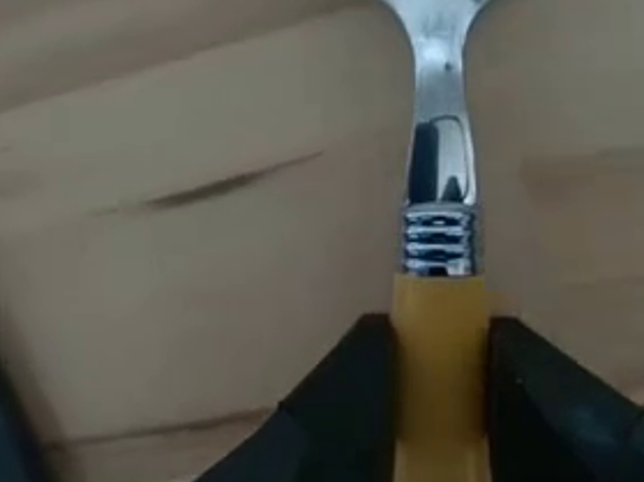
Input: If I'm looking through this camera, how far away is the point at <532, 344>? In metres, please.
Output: 0.09 m
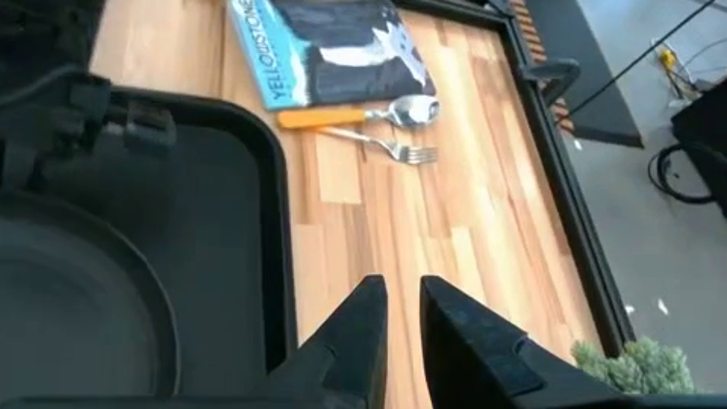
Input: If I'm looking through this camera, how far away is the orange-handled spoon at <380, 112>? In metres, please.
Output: 0.55 m
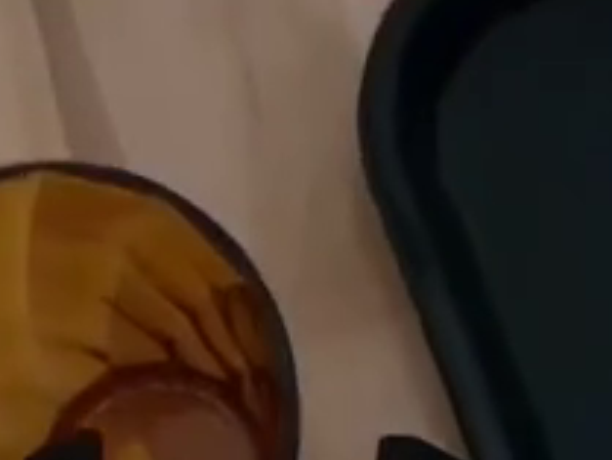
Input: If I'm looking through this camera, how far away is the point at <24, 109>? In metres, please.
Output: 0.29 m
